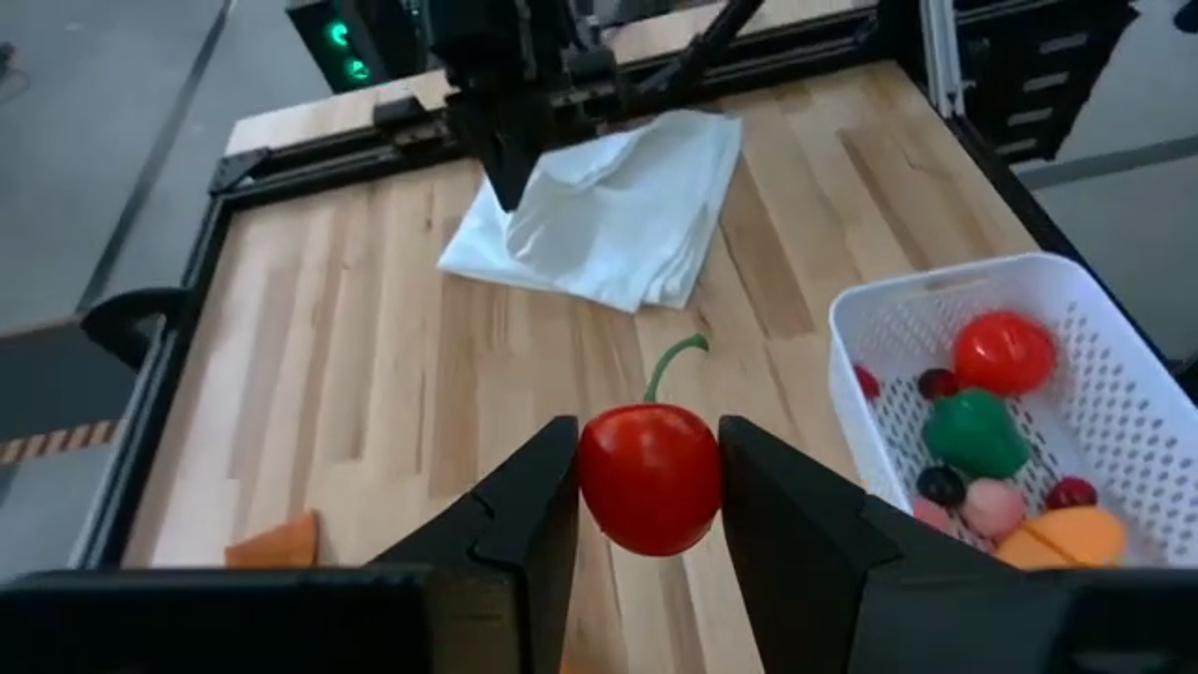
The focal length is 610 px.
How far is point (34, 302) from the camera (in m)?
2.07
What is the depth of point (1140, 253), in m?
1.35
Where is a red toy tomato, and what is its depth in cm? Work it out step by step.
Location: (1004, 352)
Endpoints: (1005, 311), (1005, 394)
Size in the image = 394 - 311 = 83 px
Real size ≈ 5.1 cm
Depth = focal length · real size / size in the image = 610 · 5.1 / 83 = 37.5 cm
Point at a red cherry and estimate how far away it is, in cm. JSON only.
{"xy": [1075, 493], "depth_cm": 33.9}
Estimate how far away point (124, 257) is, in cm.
213.7
